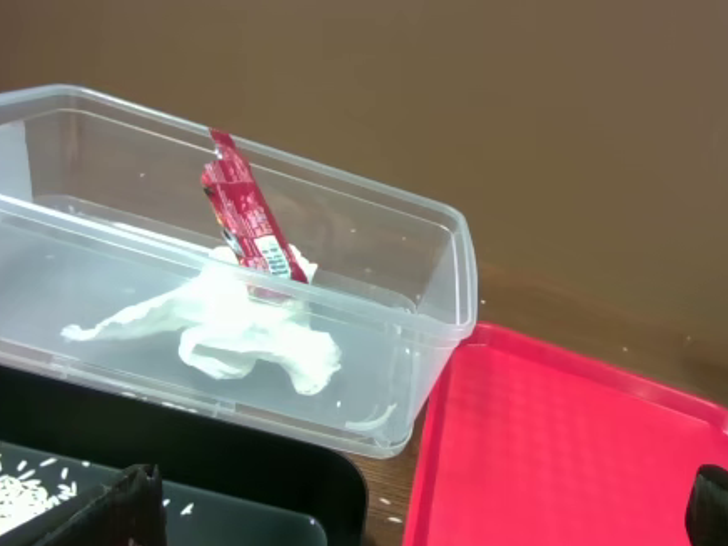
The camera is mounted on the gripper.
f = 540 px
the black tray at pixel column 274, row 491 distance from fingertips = 8 in.
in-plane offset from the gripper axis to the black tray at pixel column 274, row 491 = 3 in to the left / 5 in down.
